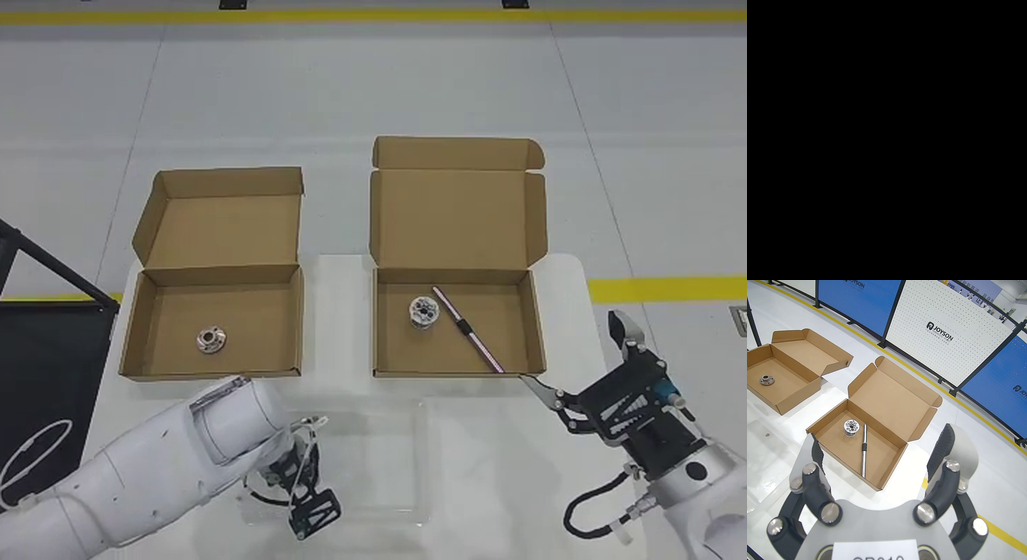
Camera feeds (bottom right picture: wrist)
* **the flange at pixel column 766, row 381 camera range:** 49.8 cm
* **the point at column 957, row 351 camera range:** 146.1 cm
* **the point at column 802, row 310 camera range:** 156.0 cm
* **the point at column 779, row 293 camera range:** 165.0 cm
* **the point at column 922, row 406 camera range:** 55.1 cm
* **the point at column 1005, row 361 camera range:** 128.2 cm
